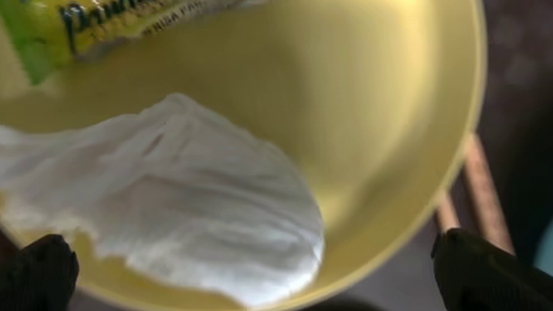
[request] How far is the fingertip position from the yellow plate at (340, 67)? Use a full sentence.
[reply] The distance separating the yellow plate at (340, 67) from the fingertips is 8.7 centimeters.
